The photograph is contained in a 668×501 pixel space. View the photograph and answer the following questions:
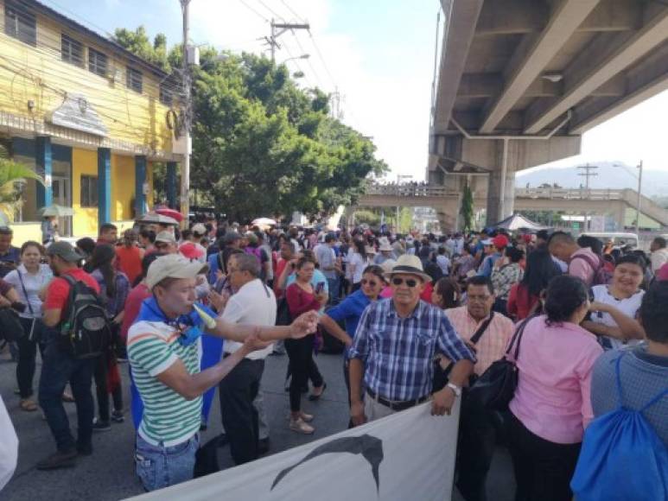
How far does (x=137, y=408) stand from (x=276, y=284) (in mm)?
5017

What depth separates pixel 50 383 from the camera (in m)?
4.09

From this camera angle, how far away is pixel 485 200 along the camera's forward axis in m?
49.2

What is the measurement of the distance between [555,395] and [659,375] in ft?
2.60

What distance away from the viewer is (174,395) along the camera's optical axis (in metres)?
2.56

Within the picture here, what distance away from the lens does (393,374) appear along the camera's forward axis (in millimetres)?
3203

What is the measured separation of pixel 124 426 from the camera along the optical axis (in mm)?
5047

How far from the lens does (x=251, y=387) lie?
4.08 meters

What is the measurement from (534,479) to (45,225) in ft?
37.4

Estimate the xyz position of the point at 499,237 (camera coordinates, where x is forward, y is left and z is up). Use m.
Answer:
(9.23, -2.98, 0.24)

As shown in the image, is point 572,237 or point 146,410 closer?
point 146,410

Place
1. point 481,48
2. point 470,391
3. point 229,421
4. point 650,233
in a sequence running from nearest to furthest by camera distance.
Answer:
1. point 470,391
2. point 229,421
3. point 481,48
4. point 650,233

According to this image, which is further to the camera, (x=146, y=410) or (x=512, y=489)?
(x=512, y=489)

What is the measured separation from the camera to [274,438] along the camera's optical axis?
4.91 meters

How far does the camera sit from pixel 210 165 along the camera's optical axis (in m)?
23.2

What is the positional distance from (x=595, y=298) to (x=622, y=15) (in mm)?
7523

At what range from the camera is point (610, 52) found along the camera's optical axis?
10875mm

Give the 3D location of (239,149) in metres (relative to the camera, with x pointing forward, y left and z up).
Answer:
(20.38, 3.74, 4.03)

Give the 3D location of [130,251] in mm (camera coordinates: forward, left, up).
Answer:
(7078, 2814, -18)

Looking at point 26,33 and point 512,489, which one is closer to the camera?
point 512,489

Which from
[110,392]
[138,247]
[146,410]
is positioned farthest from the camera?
[138,247]

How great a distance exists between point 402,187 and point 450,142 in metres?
22.7

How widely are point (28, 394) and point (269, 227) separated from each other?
484 inches
